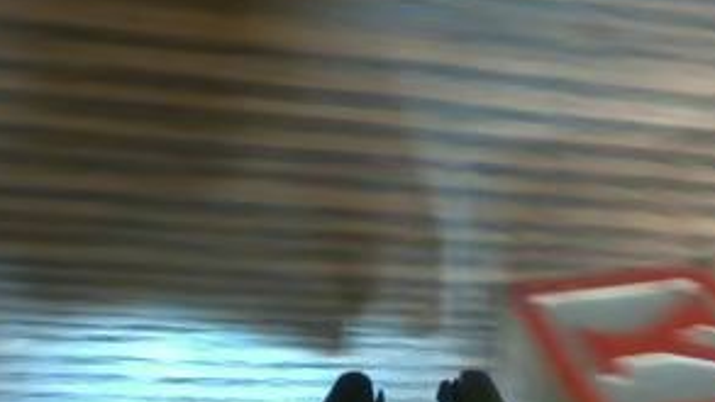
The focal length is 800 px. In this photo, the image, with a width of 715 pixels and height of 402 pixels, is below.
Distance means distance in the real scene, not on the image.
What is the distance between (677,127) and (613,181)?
0.035ft

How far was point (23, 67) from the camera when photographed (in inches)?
3.37

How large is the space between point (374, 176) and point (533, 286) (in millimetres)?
28

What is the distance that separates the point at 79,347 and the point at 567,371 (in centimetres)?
5.9

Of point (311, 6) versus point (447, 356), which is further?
point (447, 356)

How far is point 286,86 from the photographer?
91mm

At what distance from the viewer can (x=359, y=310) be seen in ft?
0.345

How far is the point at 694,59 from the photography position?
97 mm

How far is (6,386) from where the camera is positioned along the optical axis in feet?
0.336

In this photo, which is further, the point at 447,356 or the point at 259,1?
the point at 447,356

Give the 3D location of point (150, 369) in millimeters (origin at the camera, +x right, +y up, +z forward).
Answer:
(-26, -21, 104)

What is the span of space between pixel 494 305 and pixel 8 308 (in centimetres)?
6.1

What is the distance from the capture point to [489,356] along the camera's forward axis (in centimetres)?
11.2

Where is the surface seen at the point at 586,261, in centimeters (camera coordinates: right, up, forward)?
(3.1, -0.8, 10.7)

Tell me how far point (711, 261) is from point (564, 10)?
1.76 inches

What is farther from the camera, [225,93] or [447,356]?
[447,356]

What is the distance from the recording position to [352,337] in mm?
107

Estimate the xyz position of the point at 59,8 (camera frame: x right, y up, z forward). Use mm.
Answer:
(-31, 20, 83)

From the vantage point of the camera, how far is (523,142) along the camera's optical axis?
9.8 centimetres

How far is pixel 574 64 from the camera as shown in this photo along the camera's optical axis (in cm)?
9.5
